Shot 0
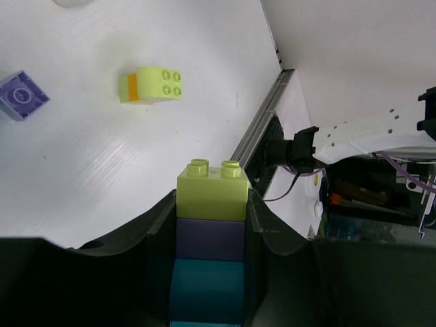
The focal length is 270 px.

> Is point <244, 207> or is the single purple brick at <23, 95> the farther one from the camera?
single purple brick at <23, 95>
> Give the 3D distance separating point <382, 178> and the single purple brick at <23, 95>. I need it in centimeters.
468.0
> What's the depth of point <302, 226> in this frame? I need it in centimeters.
90.4
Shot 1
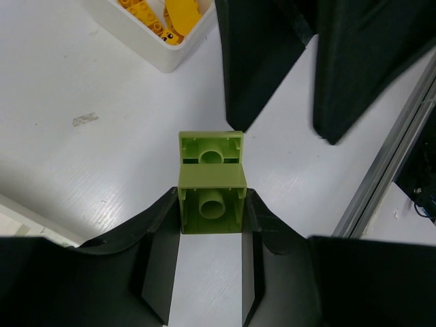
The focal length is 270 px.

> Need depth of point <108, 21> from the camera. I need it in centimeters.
32.1
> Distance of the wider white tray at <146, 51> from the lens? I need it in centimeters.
32.9
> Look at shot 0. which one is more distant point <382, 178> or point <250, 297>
point <382, 178>
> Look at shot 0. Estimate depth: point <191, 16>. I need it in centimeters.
42.5
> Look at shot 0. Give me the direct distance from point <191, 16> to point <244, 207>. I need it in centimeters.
40.2
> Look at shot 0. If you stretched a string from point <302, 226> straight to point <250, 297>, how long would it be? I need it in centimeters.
88.0
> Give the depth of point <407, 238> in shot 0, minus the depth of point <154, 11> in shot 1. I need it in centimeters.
347.0
